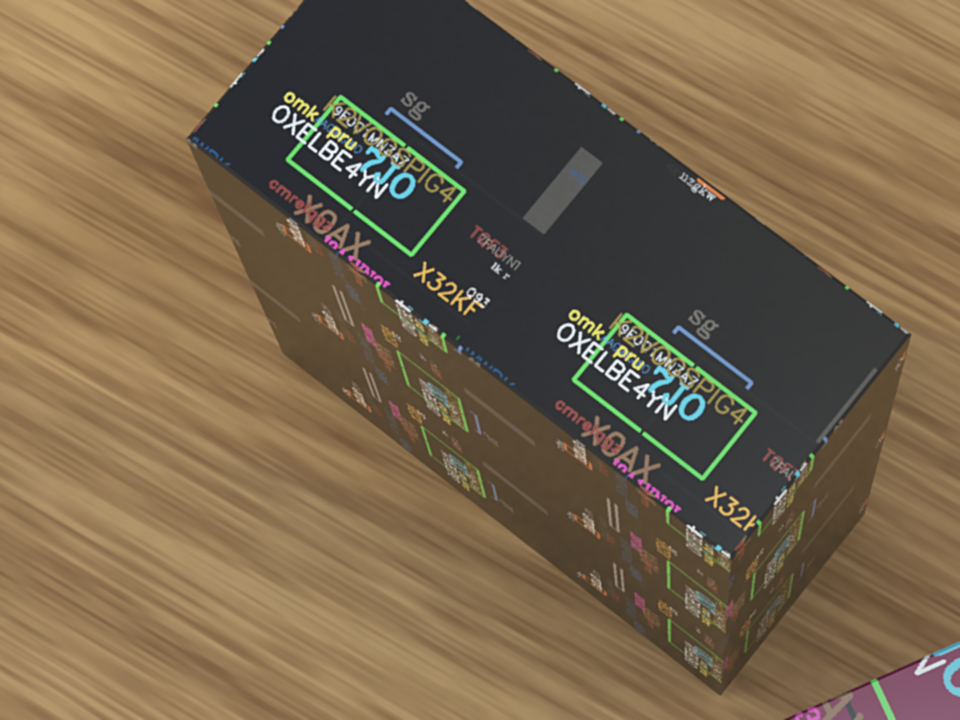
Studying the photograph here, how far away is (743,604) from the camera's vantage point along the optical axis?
832mm

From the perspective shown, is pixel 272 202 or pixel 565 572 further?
pixel 565 572

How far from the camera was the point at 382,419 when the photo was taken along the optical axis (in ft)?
3.087

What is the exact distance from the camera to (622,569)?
0.868 m

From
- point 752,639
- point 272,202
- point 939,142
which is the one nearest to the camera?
point 272,202

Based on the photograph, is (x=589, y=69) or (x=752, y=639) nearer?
(x=752, y=639)

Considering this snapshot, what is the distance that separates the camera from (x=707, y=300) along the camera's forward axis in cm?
76.1

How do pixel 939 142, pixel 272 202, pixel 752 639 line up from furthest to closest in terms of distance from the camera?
pixel 939 142 > pixel 752 639 > pixel 272 202

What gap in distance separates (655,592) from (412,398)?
0.076 meters

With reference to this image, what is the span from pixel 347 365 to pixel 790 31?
0.566 feet

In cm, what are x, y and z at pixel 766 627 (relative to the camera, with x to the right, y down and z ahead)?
(7.5, 7.0, 92.2)

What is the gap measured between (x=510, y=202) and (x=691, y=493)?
7.5cm

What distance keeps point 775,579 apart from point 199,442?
7.27 inches

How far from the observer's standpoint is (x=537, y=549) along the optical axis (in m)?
0.945

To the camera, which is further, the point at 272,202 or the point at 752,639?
the point at 752,639

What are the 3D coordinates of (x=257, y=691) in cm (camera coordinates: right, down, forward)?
(-5.9, 8.9, 94.7)

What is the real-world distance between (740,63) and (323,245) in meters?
0.244

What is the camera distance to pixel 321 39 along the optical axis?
78.0 centimetres

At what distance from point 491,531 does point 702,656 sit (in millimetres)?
82

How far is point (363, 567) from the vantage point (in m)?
0.954

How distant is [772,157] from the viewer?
0.975 metres

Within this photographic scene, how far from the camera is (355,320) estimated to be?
82.8 centimetres

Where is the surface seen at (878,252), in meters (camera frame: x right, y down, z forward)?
(0.109, -0.029, 0.967)
